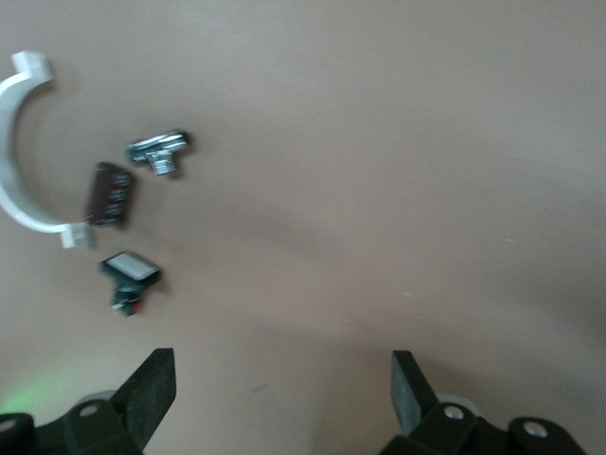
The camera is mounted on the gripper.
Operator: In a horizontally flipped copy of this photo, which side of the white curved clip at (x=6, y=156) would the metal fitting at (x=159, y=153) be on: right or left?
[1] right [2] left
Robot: 2
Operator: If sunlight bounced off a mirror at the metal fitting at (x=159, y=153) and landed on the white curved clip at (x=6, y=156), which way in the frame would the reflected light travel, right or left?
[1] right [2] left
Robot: 2
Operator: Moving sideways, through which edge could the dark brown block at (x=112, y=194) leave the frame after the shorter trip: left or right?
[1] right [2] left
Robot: 2
